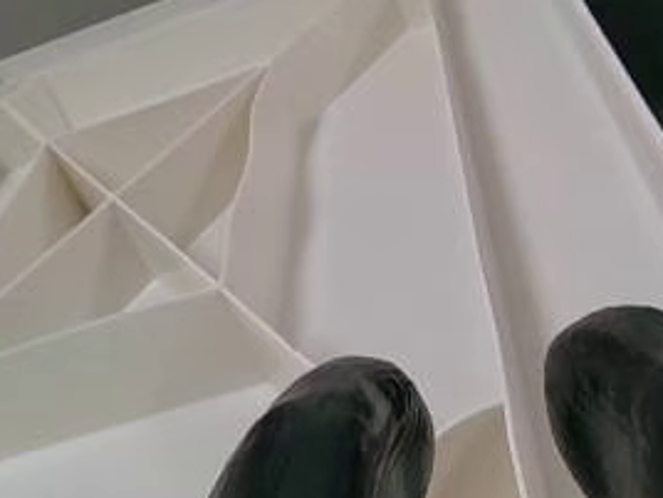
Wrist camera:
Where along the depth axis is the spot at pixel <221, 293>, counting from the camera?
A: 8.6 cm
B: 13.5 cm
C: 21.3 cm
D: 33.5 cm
C
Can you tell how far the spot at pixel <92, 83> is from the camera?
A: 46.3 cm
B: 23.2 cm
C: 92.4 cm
A
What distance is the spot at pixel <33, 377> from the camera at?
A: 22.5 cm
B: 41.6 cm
A
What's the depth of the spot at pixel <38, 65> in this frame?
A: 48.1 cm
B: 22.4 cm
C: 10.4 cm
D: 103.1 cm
A
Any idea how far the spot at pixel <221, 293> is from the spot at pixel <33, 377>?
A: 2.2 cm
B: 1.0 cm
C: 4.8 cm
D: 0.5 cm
C
